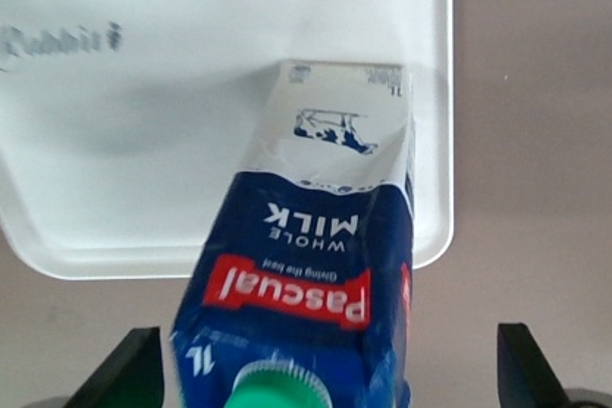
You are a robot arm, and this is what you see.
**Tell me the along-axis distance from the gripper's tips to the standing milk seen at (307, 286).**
approx. 1.7 cm

